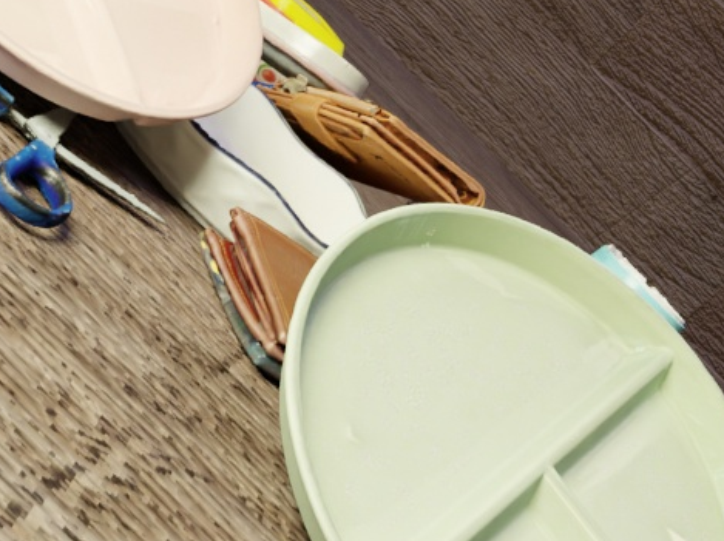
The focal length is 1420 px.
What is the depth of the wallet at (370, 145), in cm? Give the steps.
Edge pixels: (257, 85), (485, 200)
Real size ≈ 15.8 cm
Size in the image = √((485 − 257)² + (200 − 85)²) = 255 px
Depth = focal length × real size ÷ size in the image = 1420 × 15.8 ÷ 255 = 88.0 cm
